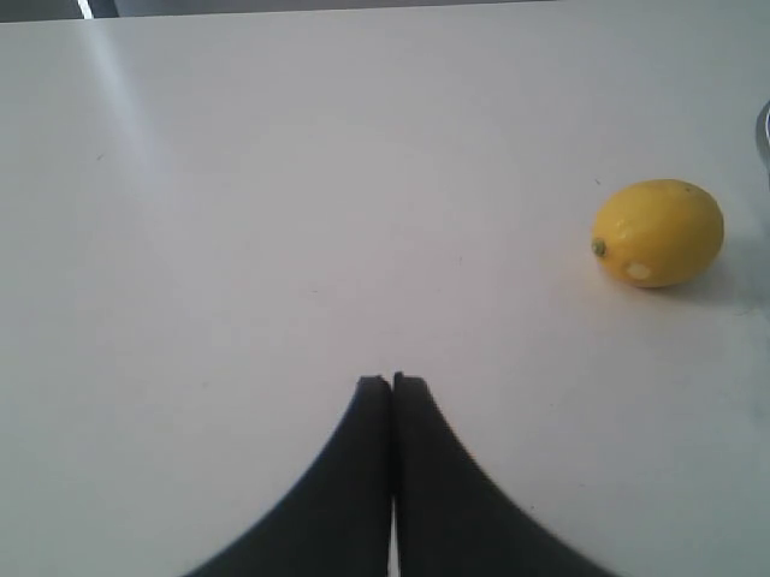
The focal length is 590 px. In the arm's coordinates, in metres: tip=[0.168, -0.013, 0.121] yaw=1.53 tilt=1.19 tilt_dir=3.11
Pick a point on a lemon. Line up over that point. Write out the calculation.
Lemon: at (656, 232)
Spot straight below the gripper: below the picture
Error right in the picture: about 0.129 m
Error up in the picture: about 0.155 m
Picture right, in the arm's axes = (cos(yaw), sin(yaw)) = (cos(1.53), sin(1.53)) = (0.041, 0.999)
Picture up, in the arm's axes = (-sin(yaw), cos(yaw)) = (-0.999, 0.041)
Move = error right * picture right + error up * picture up = 0.129 * (0.041, 0.999) + 0.155 * (-0.999, 0.041) = (-0.150, 0.135) m
Target = tip + move = (0.168, -0.013) + (-0.150, 0.135) = (0.018, 0.122) m
Length of the move = sqrt((-0.150)^2 + 0.135^2) = 0.202 m
Lined up already (within 0.02 m)? 0.202 >= 0.02, so no
